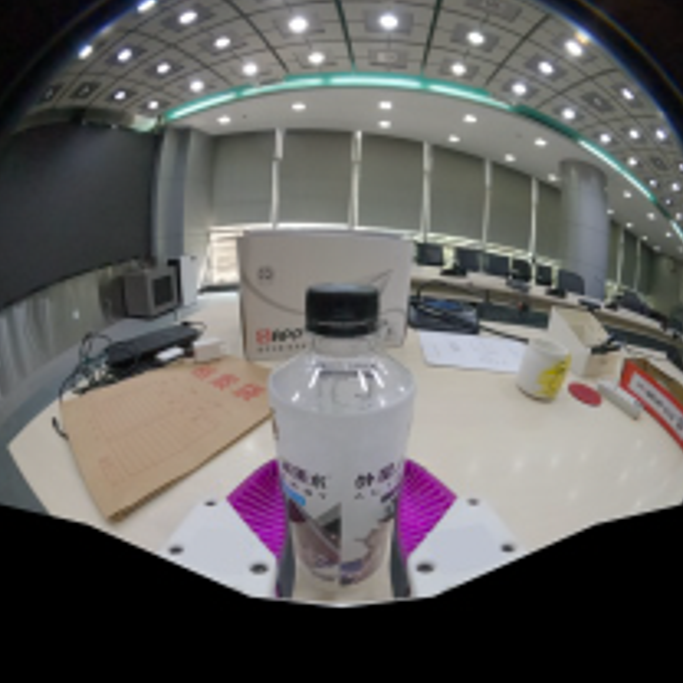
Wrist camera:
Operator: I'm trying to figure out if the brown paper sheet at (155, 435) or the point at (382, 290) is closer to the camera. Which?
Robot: The brown paper sheet at (155, 435) is nearer.
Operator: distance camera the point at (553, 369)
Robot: It's roughly 36.5 centimeters from the lens.
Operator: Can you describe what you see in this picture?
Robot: A clear bottle with a black cap stands between your purple gripper pads, with a white box, a brown envelope, a mug and papers on a light table in a large meeting room.
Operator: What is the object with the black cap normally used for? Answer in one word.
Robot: Drinking
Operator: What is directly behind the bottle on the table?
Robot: A large white box
